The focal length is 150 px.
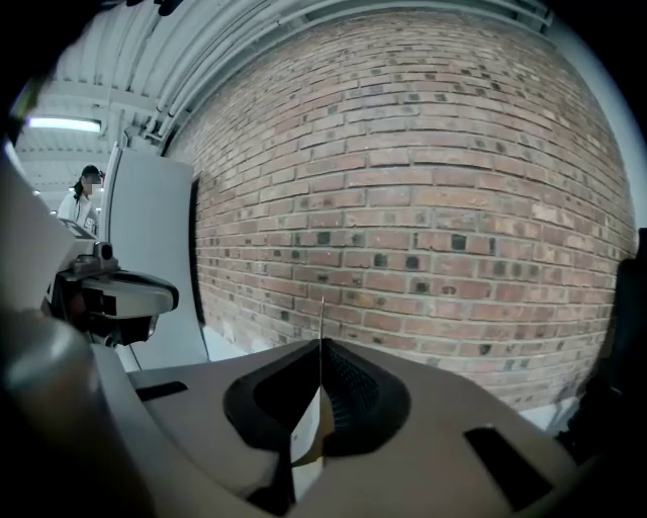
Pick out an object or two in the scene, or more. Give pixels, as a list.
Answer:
- person (82, 194)
- packet (306, 433)

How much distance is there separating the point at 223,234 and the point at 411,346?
932mm

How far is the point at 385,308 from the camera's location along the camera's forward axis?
40.9cm

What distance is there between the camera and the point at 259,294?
62.4 cm

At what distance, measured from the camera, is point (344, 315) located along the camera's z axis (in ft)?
1.531

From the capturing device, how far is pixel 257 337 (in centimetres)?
67.2

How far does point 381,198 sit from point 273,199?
38.8 centimetres

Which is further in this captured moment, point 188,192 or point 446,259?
point 188,192

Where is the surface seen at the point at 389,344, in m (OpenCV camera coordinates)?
(0.200, 0.242, 0.412)

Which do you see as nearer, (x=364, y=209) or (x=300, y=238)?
(x=364, y=209)

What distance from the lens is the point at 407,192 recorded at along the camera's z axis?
352 millimetres

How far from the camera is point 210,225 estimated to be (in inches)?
29.91

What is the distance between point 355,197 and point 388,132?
23.1 cm

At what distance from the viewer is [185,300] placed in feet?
2.609

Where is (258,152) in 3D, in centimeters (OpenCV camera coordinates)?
(-28.9, -49.6, 55.3)

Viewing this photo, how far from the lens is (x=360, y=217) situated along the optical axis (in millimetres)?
414

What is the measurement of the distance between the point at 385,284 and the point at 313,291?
23.1 cm

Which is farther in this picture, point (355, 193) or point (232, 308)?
point (232, 308)
